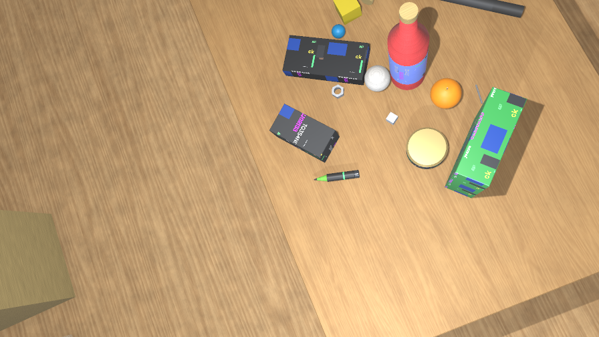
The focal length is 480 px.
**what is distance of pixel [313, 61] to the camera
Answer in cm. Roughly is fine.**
108 cm

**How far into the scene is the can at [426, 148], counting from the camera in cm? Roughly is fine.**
100 cm

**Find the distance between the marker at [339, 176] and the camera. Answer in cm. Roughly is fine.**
105 cm

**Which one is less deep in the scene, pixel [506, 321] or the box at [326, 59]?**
the box at [326, 59]

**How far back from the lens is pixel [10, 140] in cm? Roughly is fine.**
200 cm

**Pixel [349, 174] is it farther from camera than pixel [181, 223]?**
no

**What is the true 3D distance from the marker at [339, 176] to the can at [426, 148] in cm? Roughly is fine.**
19 cm

